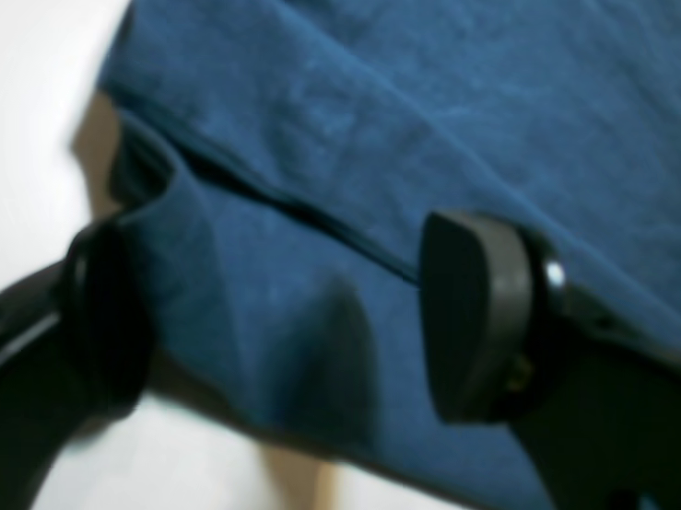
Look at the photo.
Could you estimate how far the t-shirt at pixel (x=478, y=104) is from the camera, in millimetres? Its depth is about 186 millimetres.
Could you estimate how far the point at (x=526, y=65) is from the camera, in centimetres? Estimated at 20.5 centimetres.
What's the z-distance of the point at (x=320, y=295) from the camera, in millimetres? That's 138 millimetres.
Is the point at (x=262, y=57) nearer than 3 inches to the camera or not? No
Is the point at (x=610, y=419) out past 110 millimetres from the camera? No
